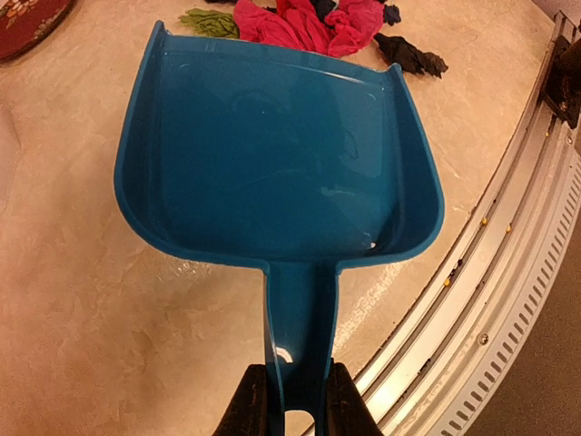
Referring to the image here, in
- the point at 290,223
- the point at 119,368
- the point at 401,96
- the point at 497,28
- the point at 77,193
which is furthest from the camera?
the point at 497,28

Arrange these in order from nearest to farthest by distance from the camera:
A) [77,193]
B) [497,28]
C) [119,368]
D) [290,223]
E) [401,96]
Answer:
[290,223]
[401,96]
[119,368]
[77,193]
[497,28]

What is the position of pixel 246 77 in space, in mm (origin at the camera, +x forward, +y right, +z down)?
(128, -19, -60)

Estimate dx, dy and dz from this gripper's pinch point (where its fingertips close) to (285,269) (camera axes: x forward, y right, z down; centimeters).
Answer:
(-0.6, -0.3, -3.7)

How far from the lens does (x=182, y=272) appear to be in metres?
0.23

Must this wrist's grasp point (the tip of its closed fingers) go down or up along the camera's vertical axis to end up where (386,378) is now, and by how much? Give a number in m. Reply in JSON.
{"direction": "down", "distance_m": 0.076}

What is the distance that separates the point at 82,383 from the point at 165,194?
0.22m

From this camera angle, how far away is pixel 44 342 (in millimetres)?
206

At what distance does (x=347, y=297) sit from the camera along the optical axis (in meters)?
0.24

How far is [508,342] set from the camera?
0.774ft

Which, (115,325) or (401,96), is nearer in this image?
(401,96)

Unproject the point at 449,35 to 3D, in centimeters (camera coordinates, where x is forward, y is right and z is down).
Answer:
(30.2, 18.5, -21.3)

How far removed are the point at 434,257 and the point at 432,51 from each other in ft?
0.72

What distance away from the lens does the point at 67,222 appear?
0.23 m

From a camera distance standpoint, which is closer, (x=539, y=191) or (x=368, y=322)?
(x=368, y=322)

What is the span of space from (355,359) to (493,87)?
31.9cm

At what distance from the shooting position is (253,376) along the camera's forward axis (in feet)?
0.25

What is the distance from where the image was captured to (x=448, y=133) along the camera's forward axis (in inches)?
10.74

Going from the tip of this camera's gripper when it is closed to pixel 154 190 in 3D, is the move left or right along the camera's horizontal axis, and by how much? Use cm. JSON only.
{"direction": "left", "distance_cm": 4.8}

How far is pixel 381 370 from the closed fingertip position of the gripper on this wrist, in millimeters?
165

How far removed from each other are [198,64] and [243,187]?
6.1 centimetres

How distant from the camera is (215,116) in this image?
119 mm

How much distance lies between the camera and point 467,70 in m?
0.29

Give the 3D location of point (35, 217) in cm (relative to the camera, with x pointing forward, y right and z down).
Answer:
(22.6, -23.1, -0.1)

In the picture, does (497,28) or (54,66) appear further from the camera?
(497,28)

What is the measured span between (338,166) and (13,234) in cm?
29.6

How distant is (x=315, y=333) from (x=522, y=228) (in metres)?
0.28
